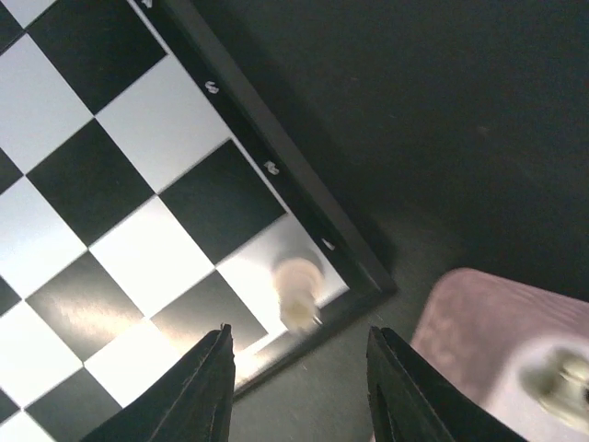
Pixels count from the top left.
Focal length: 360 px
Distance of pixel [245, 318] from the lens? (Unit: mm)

128 mm

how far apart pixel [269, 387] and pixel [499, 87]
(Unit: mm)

146 mm

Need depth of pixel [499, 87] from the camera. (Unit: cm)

12.8 cm

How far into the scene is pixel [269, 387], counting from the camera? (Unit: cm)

15.1 cm

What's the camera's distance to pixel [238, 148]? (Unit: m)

0.117 m

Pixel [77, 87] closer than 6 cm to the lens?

no

